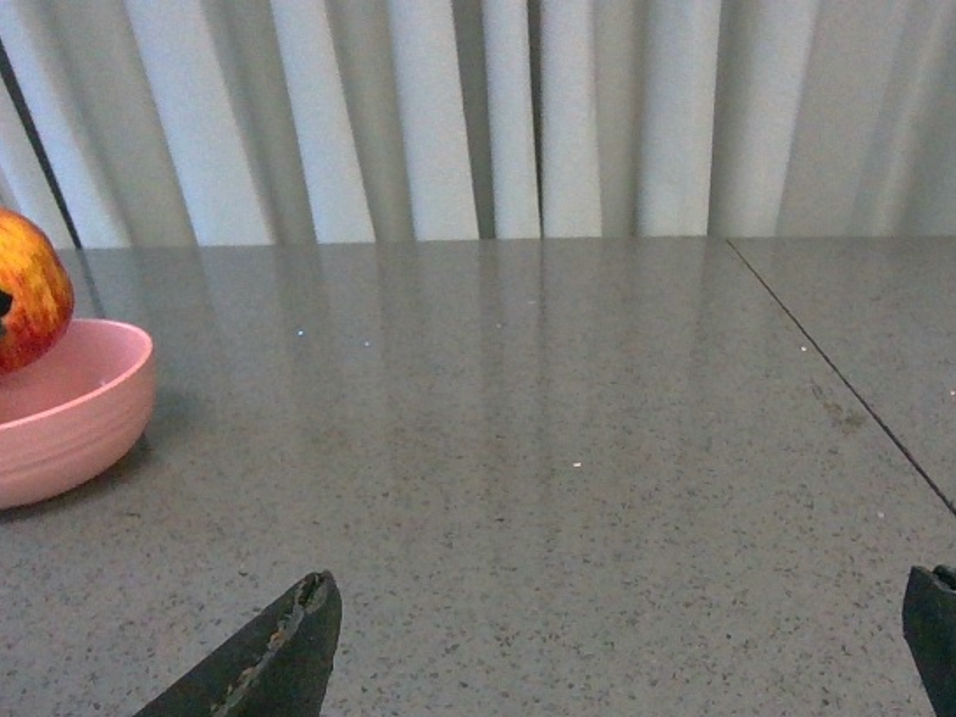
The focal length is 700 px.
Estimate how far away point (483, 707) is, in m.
0.23
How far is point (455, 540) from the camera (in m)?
0.30
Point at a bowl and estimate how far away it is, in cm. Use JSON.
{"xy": [62, 430], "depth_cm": 29.2}
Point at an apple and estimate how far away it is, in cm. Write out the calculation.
Pixel: (21, 290)
Edge pixels: (28, 220), (28, 363)
Span in the image = 363 - 220 = 143 px
Actual span ≈ 6.9 cm
Distance = focal length · actual span / span in the image = 700 · 6.9 / 143 = 33.8 cm
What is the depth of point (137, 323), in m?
0.54
